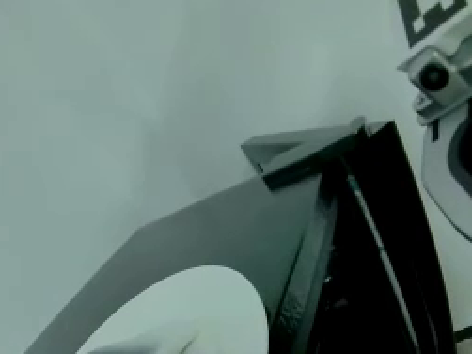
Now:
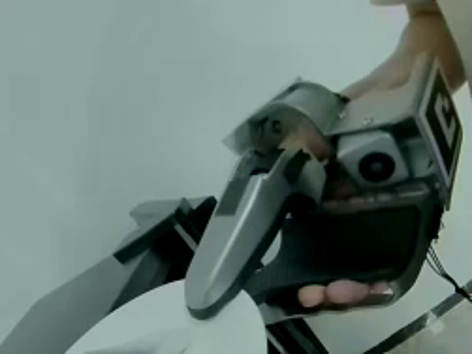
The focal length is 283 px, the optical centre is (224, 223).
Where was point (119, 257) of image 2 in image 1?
[269, 181]
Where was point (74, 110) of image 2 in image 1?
[188, 26]
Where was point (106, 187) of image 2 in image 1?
[217, 114]
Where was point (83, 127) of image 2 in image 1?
[198, 45]
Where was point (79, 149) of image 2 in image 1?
[191, 70]
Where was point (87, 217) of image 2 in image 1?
[192, 146]
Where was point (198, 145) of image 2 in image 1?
[327, 77]
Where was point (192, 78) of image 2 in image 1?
[327, 0]
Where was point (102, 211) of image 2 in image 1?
[209, 141]
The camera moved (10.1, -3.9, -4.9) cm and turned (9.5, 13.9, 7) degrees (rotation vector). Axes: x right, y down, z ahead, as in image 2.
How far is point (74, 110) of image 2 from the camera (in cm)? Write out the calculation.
In image 1: (188, 26)
Lens distortion: too large to triangulate
Depth by eye: about 58.9 cm
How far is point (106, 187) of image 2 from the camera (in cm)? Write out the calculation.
In image 1: (217, 114)
Lens distortion: too large to triangulate
Depth by eye: about 65.7 cm
